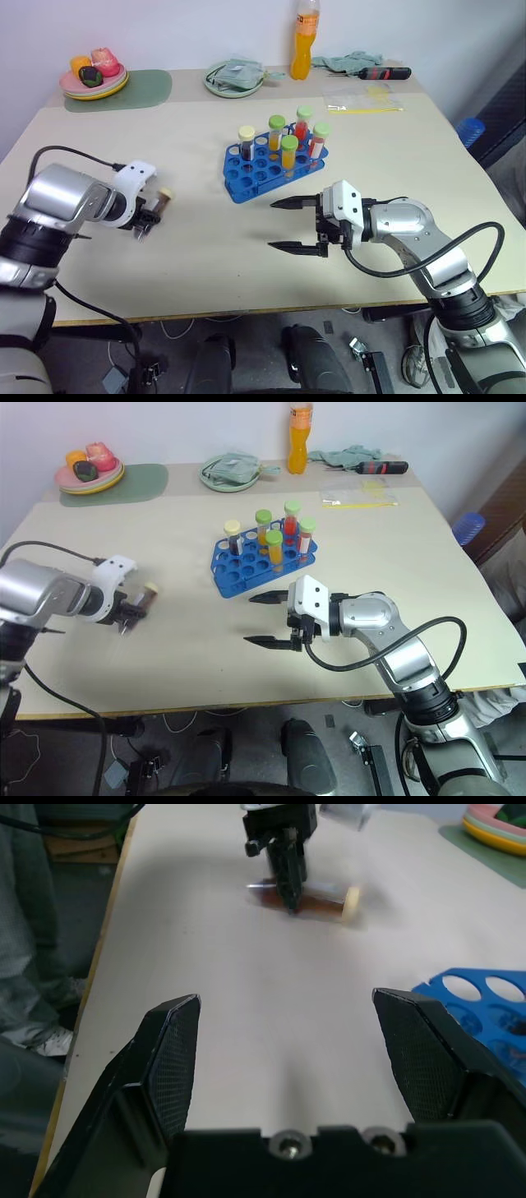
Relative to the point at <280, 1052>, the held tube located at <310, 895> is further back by 124 mm.
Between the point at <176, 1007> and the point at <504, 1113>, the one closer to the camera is the point at <504, 1113>.
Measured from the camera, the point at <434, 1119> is 70 mm away.
